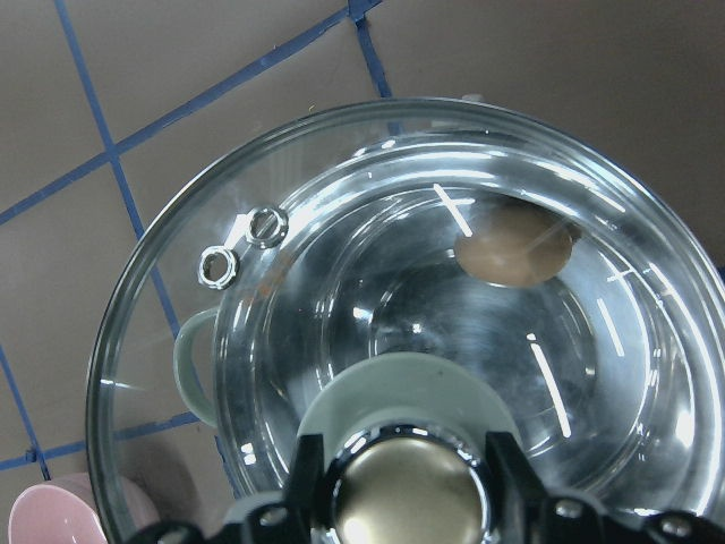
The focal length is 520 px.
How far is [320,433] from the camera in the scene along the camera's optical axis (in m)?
0.150

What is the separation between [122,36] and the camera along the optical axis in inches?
16.79

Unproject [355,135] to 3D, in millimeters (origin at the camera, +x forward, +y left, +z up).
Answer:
(207, 6, 53)

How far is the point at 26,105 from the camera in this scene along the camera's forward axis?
1.573 ft

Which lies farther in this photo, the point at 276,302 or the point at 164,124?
the point at 164,124

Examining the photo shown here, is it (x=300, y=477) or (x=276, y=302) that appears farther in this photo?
(x=276, y=302)

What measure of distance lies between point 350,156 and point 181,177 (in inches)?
10.25

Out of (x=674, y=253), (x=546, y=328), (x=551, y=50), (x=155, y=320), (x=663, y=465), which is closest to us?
(x=674, y=253)

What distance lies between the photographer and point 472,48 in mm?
327

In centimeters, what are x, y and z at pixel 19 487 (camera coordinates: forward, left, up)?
(56.7, 38.2, -24.0)

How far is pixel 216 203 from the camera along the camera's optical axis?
216mm

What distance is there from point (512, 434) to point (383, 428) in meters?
0.043

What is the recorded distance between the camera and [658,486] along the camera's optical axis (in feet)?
0.686

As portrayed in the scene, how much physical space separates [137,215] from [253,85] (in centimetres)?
15.6

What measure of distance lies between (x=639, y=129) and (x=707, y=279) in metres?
0.152

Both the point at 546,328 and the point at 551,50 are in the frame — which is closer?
the point at 546,328

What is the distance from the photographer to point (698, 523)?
0.102 metres

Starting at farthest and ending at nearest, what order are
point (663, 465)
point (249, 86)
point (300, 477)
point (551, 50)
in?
point (249, 86)
point (551, 50)
point (663, 465)
point (300, 477)

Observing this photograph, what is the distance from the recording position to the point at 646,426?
0.216 metres

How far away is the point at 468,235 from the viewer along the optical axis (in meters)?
0.228

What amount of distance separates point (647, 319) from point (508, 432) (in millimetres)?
97

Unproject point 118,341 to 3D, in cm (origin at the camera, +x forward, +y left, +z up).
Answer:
(21.1, 10.1, -2.9)

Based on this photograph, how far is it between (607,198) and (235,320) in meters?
0.159
